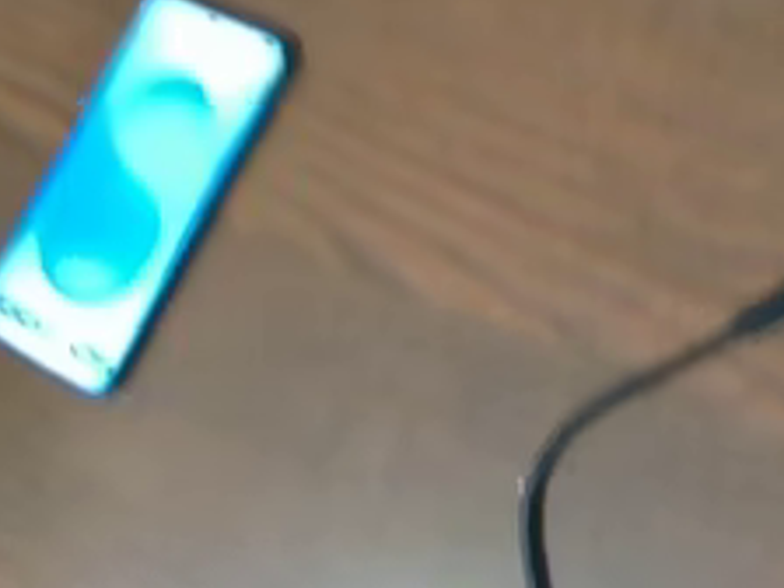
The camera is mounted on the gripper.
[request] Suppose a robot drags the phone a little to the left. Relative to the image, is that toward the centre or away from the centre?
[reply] Away from the centre
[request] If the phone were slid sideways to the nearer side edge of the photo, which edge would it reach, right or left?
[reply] Left
